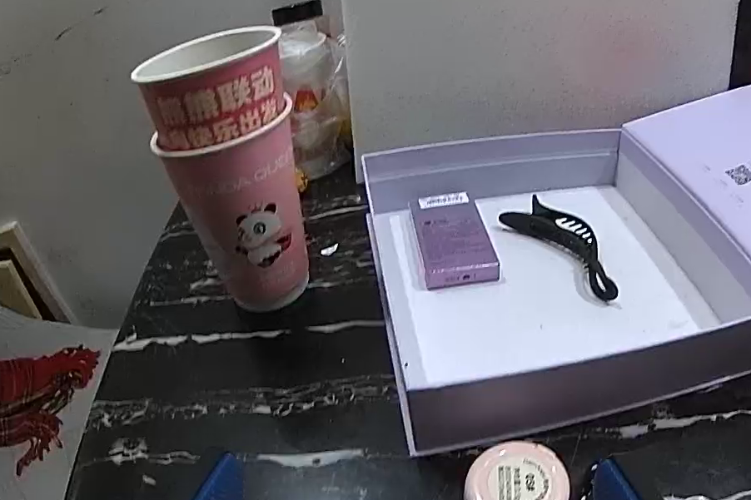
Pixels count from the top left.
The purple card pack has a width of 5 cm.
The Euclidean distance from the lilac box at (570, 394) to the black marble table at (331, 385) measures 14 cm.
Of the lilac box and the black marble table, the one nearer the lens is the lilac box.
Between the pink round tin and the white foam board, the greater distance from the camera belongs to the white foam board.
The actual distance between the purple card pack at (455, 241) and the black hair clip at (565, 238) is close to 8 cm.
